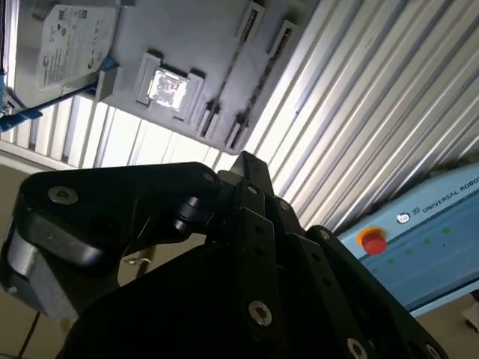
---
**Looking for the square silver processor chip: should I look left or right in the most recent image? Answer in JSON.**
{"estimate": "left"}

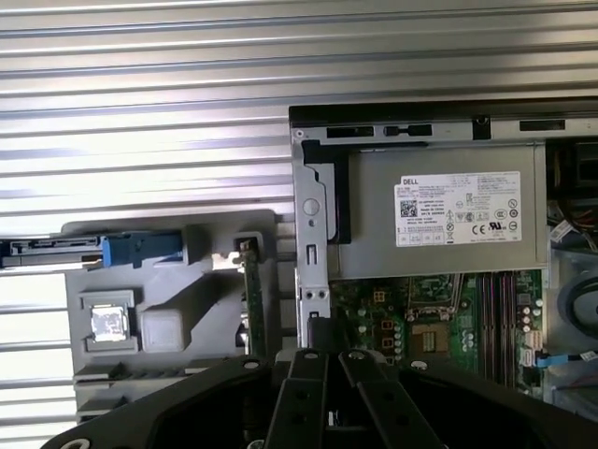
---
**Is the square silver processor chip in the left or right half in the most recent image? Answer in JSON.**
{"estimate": "left"}

